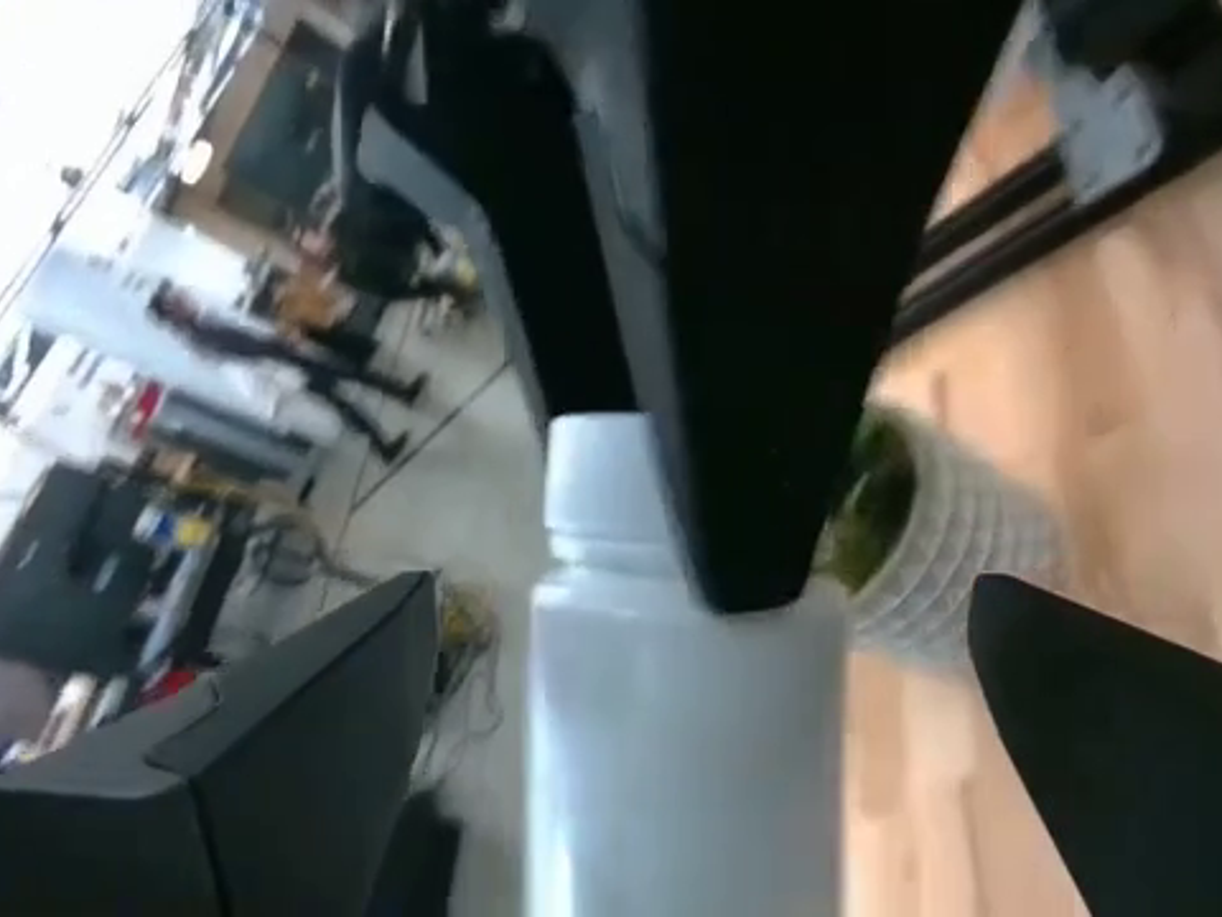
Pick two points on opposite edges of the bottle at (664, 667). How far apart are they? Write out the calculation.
Physical span: about 3.7 cm
Edges: (531, 665), (844, 670)
Span in pixels = sqrt((844 - 531)^2 + (670 - 665)^2) = 313 px
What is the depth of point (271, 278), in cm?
461.2
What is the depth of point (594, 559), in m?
0.10
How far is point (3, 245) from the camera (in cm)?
416.1
